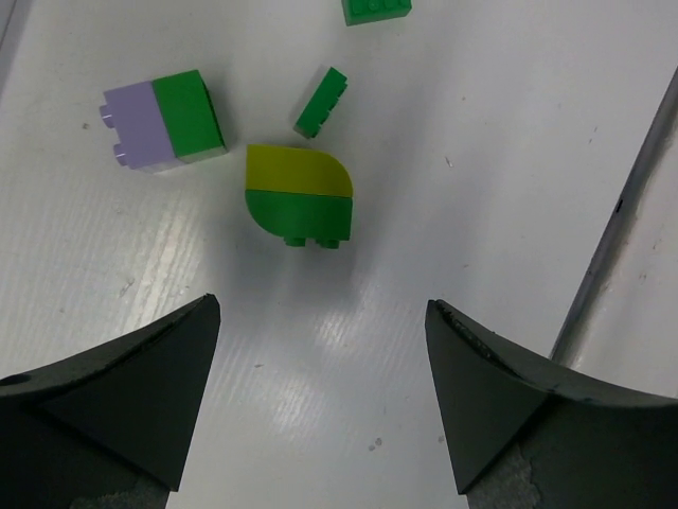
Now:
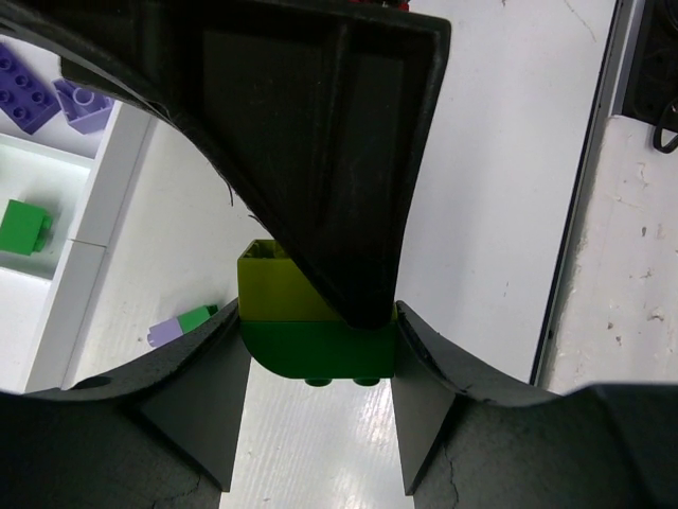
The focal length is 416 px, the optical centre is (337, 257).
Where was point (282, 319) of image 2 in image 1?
moved
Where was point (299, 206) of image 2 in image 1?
moved
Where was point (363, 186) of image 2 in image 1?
moved
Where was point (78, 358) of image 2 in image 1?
out of view
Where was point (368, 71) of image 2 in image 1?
moved
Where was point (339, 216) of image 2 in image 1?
moved
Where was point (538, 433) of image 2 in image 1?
on the gripper
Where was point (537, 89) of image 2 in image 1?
out of view
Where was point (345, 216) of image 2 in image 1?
moved
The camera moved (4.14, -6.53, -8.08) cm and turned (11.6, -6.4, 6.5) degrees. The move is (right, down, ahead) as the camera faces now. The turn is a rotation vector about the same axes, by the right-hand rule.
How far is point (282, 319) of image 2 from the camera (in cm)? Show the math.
In image 1: it moved, so can't triangulate
Depth: about 12.3 cm
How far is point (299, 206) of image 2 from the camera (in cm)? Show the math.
In image 1: it moved, so can't triangulate
Depth: about 10.4 cm
